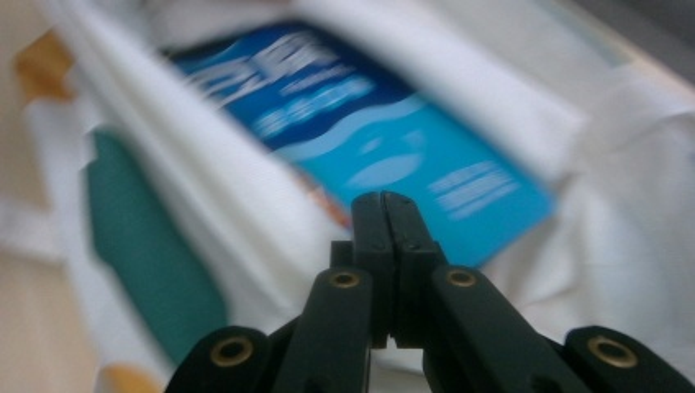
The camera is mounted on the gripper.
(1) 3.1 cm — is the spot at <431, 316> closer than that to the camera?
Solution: No.
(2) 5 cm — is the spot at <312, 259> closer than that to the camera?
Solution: No.
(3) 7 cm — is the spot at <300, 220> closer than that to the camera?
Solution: No.
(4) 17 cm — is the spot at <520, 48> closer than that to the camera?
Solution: No.
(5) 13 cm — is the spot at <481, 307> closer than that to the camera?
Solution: Yes.
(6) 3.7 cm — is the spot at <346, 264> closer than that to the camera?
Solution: No.
